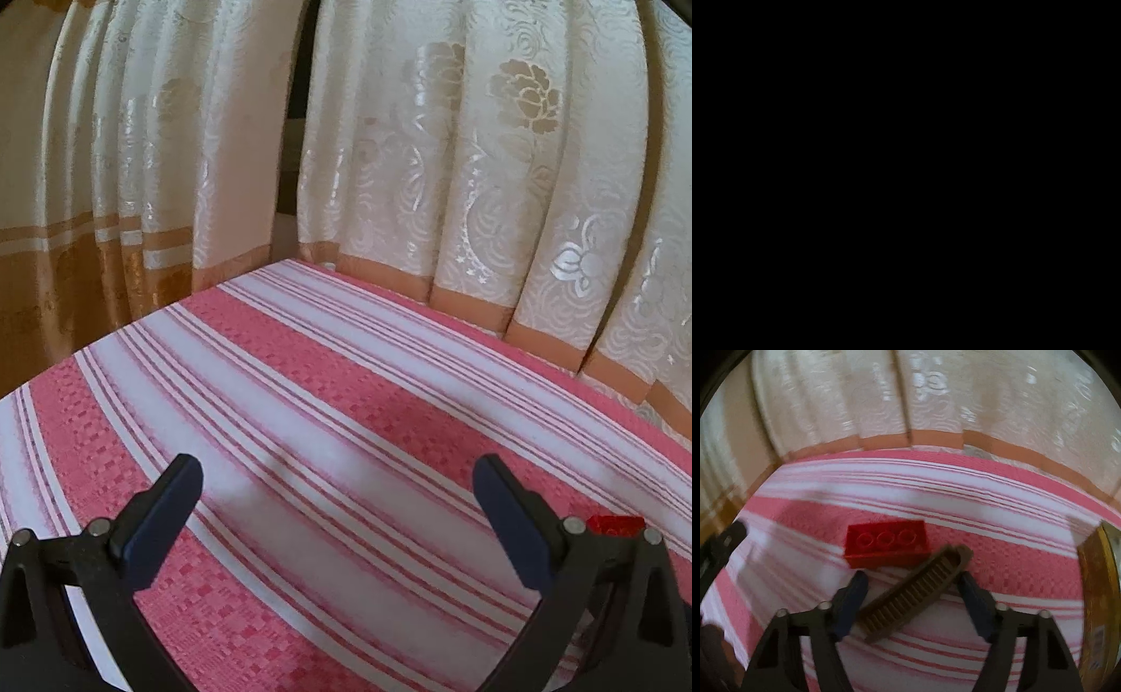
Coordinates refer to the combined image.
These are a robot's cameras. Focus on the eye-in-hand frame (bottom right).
closer to viewer the surface at (1050, 502) vs the brown comb at (916, 589) ... The brown comb at (916, 589).
the surface at (927, 517) distance to camera ... 167 mm.
the red brick at (885, 543) z distance from camera ... 122 mm.
